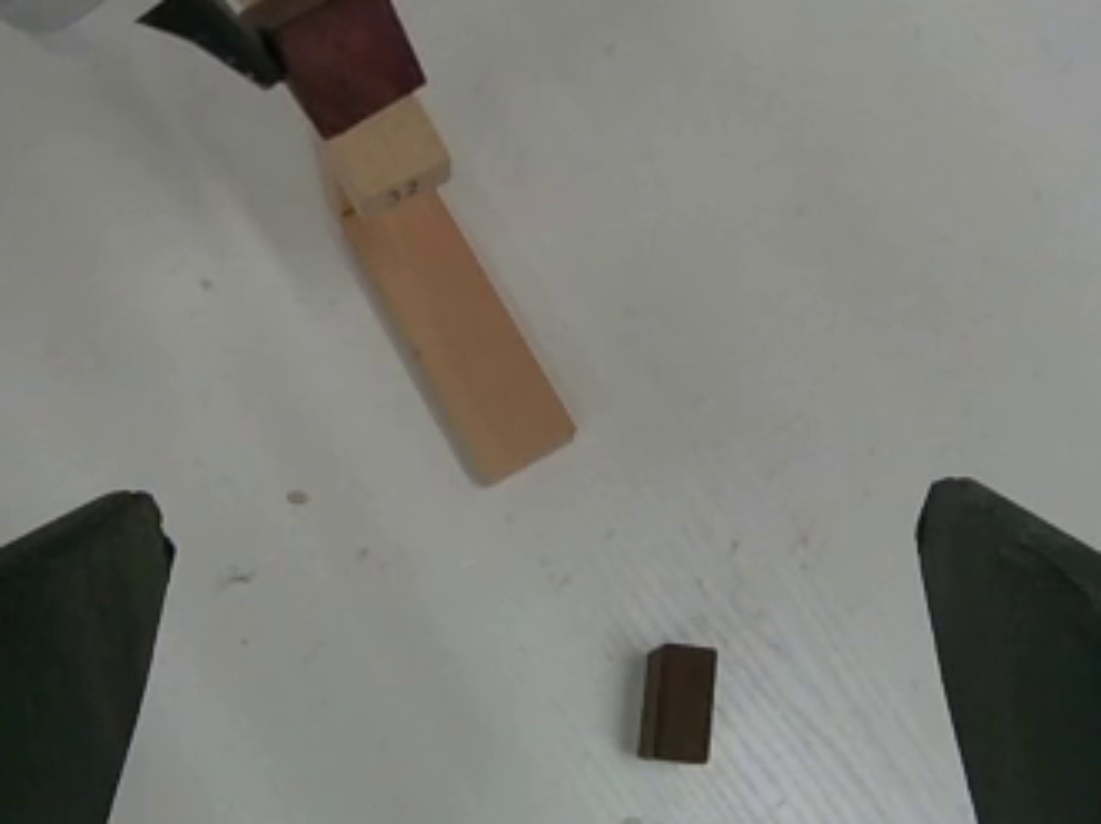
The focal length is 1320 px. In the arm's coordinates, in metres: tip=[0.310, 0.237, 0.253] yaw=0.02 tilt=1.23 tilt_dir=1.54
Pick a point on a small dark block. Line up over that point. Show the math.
Small dark block: at (682, 672)
Where the gripper would land: (470, 706)
Error right in the picture ~ 0.055 m
Error up in the picture ~ 0.007 m
Picture right, in the arm's axes = (cos(yaw), sin(yaw)) = (cos(0.02), sin(0.02)) = (1.000, 0.020)
Picture up, in the arm's axes = (-sin(yaw), cos(yaw)) = (-0.020, 1.000)
Move = error right * picture right + error up * picture up = 0.055 * (1.000, 0.020) + 0.007 * (-0.020, 1.000) = (0.055, 0.008) m
Goal = tip + move = (0.310, 0.237) + (0.055, 0.008) = (0.365, 0.245) m
Length of the move = sqrt(0.055**2 + 0.008**2) = 0.056 m
Already lined up (within 0.02 m)? 0.056 >= 0.02, so no
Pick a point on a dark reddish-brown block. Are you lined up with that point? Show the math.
Dark reddish-brown block: at (331, 28)
Where the gripper would land: (470, 706)
Error right in the picture ~ -0.039 m
Error up in the picture ~ 0.143 m
Picture right, in the arm's axes = (cos(yaw), sin(yaw)) = (cos(0.02), sin(0.02)) = (1.000, 0.020)
Picture up, in the arm's axes = (-sin(yaw), cos(yaw)) = (-0.020, 1.000)
Move = error right * picture right + error up * picture up = -0.039 * (1.000, 0.020) + 0.143 * (-0.020, 1.000) = (-0.042, 0.142) m
Goal = tip + move = (0.310, 0.237) + (-0.042, 0.142) = (0.268, 0.379) m
Length of the move = sqrt((-0.042)**2 + 0.142**2) = 0.148 m
Lined up (within 0.02 m)? 0.148 >= 0.02, so no
